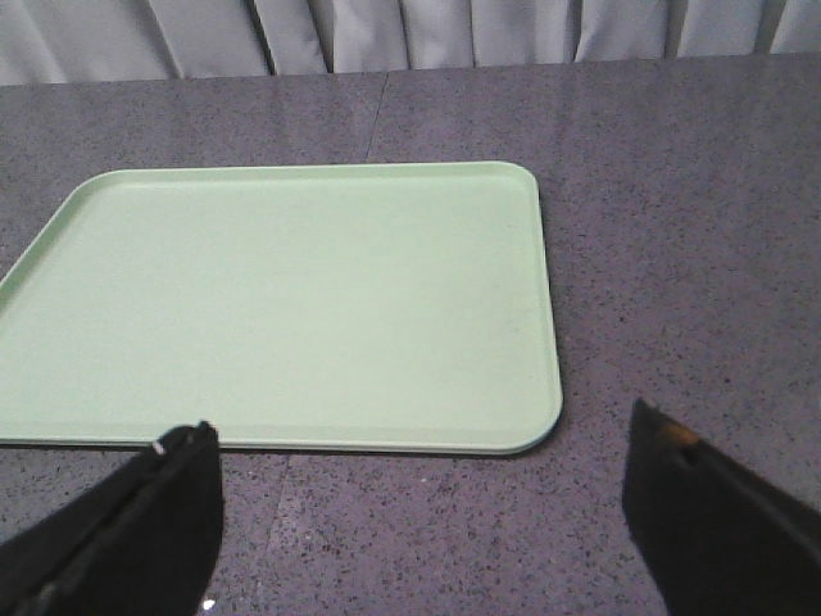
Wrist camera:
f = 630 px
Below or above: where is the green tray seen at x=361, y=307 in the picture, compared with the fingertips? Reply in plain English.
The green tray seen at x=361, y=307 appears above the fingertips in the picture.
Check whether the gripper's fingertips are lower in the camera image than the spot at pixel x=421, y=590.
No.
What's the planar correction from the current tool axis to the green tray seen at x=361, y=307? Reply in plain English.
The gripper should go 3.5 cm to the left and 8.2 cm down.
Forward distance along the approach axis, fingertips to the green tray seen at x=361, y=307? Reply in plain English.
About 28.5 cm along the axis.
